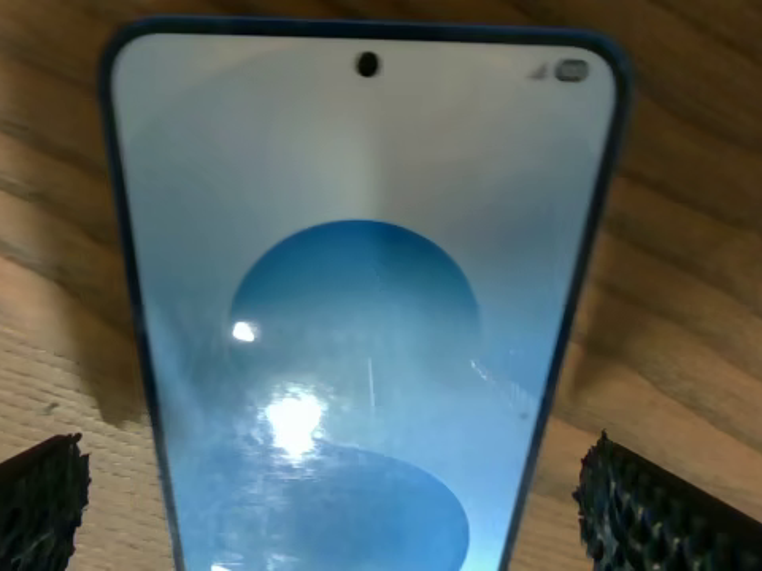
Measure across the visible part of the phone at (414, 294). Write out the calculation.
Real size ≈ 7.9 cm
Edge pixels: (132, 294), (577, 294)
Size in pixels = 577 - 132 = 445 px
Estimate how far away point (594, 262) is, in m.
0.096
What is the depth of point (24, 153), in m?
0.085
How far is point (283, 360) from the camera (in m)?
0.094
